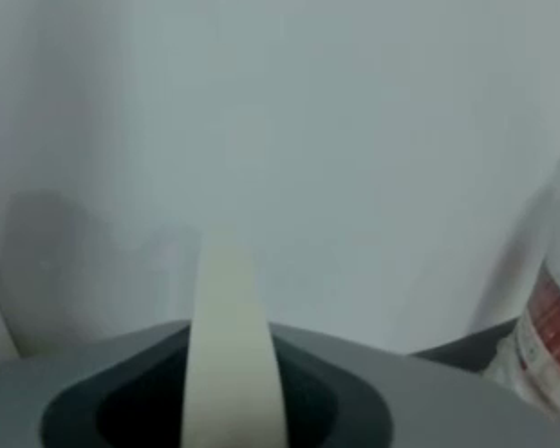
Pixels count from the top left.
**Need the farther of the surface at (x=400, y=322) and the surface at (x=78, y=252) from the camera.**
The surface at (x=400, y=322) is deeper.

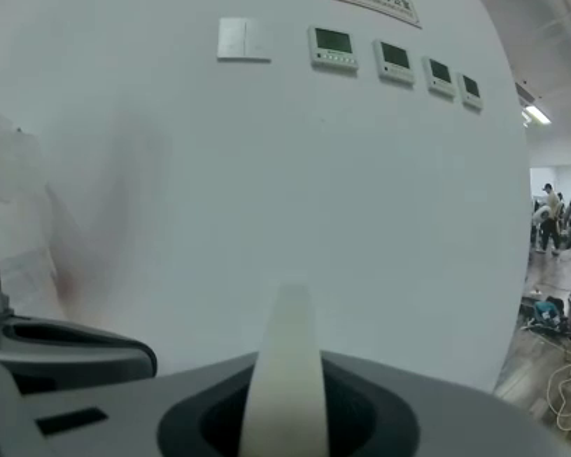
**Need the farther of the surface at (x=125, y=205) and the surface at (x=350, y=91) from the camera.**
The surface at (x=350, y=91) is deeper.

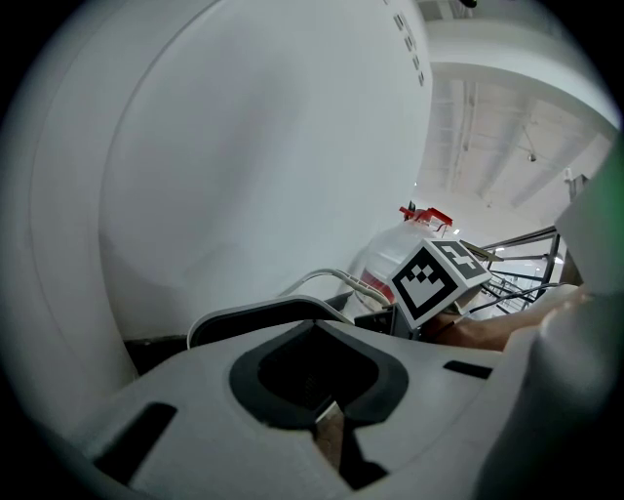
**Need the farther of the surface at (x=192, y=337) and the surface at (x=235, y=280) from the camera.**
The surface at (x=235, y=280) is deeper.

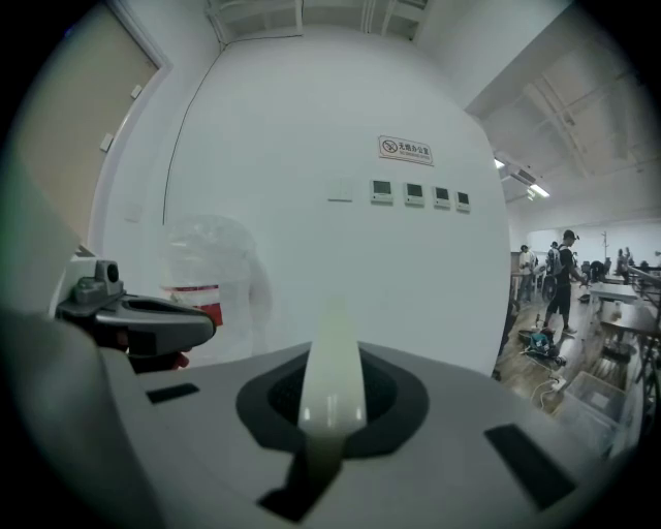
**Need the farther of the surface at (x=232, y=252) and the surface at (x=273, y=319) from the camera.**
The surface at (x=273, y=319) is deeper.

